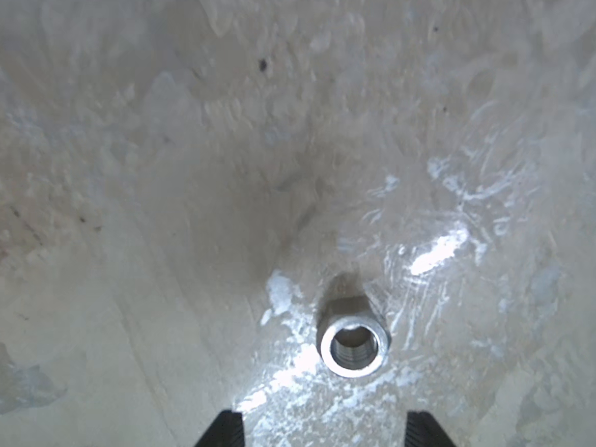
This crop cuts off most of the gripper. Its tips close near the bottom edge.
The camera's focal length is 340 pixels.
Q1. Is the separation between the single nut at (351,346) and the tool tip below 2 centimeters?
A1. nope

